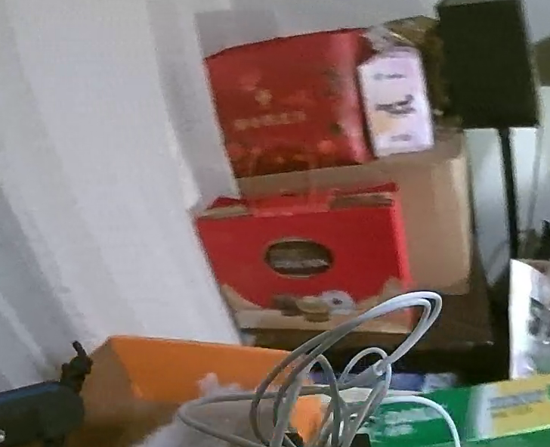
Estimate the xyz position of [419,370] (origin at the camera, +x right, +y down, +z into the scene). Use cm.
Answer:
(24.0, 23.9, 71.6)

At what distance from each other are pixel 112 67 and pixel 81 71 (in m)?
0.06

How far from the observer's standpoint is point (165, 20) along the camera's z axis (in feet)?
2.16

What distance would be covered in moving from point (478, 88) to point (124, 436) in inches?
27.53

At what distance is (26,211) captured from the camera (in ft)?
1.38

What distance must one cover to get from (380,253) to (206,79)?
0.39 meters

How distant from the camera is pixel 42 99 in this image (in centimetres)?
44.2

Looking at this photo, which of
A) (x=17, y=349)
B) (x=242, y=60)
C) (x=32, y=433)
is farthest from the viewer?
(x=242, y=60)

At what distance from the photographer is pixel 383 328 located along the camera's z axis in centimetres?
73.5

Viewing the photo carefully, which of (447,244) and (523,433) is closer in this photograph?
(523,433)

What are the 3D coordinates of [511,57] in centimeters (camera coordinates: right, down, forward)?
(34.6, -27.3, 61.6)

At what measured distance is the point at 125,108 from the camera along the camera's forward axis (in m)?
0.56

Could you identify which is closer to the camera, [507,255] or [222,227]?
[222,227]

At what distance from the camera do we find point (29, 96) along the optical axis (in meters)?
0.43

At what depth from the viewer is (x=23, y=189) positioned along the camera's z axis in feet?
1.35

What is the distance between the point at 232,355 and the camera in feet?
1.30

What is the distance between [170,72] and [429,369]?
2.100 ft

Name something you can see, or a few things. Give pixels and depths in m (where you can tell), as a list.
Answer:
- tangled grey-white cable [334, 375]
- green toothpaste carton [485, 420]: 0.310 m
